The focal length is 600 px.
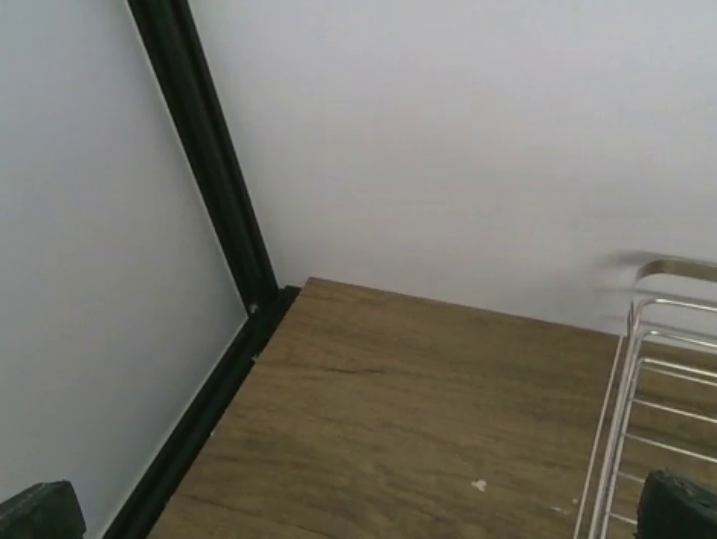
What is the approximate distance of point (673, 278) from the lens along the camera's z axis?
0.438 meters

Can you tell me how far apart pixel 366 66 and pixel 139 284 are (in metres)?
0.244

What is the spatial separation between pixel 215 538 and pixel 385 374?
181 mm

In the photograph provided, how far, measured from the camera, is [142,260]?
1.566 ft

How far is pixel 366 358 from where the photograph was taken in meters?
0.511

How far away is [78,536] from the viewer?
9.2cm

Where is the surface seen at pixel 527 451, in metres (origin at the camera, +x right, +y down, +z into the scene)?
(0.122, 0.132, 0.428)

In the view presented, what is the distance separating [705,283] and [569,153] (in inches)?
5.66

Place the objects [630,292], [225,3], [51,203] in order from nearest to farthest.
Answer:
[51,203] < [225,3] < [630,292]

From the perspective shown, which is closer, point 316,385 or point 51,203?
point 51,203

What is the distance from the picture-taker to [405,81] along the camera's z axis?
41.4 cm

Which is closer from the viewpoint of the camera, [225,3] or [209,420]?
[225,3]

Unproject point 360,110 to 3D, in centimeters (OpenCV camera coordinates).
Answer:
(0.2, -11.6, 44.4)

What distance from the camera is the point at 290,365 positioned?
51.7 centimetres

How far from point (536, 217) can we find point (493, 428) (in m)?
0.161

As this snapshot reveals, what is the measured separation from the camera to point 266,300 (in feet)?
2.038

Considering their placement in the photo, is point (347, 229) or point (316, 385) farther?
point (347, 229)

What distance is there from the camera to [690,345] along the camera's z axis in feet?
1.551

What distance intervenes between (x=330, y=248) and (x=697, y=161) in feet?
1.007

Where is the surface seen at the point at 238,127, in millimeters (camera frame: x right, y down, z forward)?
(-100, -118, 503)

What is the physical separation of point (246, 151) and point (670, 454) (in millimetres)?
405

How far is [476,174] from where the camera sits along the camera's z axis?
443 mm

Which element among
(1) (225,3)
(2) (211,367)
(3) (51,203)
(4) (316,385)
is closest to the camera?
(3) (51,203)
